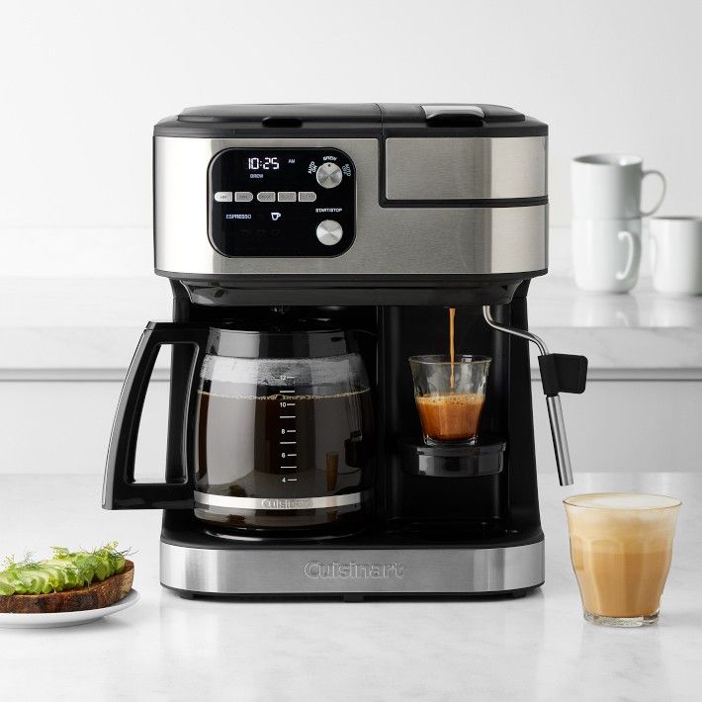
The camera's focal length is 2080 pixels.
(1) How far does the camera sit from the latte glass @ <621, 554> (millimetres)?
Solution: About 1406 mm.
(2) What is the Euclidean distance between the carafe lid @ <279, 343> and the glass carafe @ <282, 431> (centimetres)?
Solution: 6.3 cm or so.
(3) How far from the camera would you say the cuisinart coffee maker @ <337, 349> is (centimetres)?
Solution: Roughly 150.4 cm.
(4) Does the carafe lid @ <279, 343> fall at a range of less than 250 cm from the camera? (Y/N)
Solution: Y
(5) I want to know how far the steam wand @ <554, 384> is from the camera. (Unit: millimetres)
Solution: Estimated at 1460 mm.
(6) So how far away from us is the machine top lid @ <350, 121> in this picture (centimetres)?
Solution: Depth: 147.0 cm.
